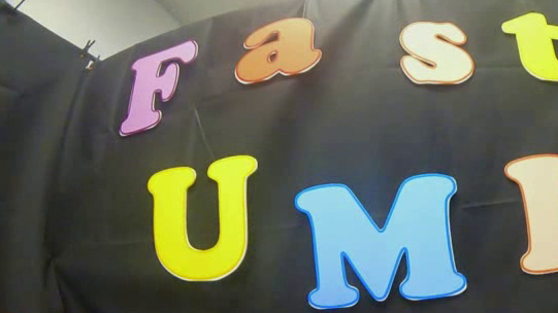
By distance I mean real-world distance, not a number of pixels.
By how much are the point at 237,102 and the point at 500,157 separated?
2.184 ft

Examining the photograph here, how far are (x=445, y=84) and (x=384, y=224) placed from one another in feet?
1.34

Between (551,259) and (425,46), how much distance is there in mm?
677

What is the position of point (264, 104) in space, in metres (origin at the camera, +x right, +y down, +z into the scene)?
(-0.043, -0.150, 0.842)

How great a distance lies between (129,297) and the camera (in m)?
0.78

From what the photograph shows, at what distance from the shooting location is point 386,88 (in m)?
0.75

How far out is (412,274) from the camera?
598mm

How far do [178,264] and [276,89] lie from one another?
54.8 cm

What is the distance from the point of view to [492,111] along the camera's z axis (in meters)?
0.64

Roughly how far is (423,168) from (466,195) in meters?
0.12

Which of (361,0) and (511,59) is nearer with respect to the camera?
(511,59)

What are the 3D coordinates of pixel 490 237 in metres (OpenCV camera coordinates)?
(0.435, 0.184, 0.563)

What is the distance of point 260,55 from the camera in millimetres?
912

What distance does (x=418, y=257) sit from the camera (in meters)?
0.60

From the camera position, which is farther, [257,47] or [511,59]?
[257,47]

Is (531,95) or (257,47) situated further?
(257,47)

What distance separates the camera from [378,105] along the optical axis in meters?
0.74

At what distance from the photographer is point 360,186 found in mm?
693

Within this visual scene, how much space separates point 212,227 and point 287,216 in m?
0.19

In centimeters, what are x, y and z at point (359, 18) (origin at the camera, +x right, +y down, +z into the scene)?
(18.6, -46.2, 86.7)

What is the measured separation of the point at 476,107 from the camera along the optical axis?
0.66m
